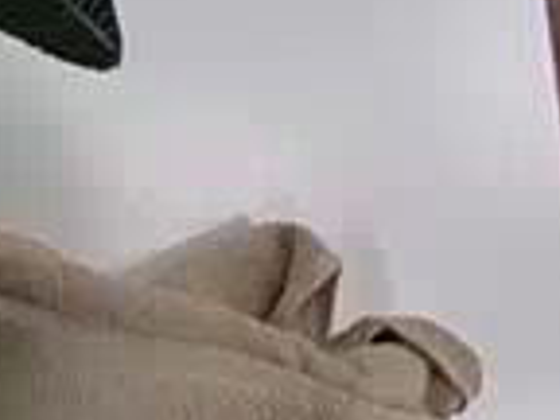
the spot at (558,176) camera range (cm): 63.4
the spot at (449,71) distance from lens (cm): 50.8
the spot at (25,110) distance from lens (cm): 30.4
the spot at (13,130) camera distance (cm): 30.1
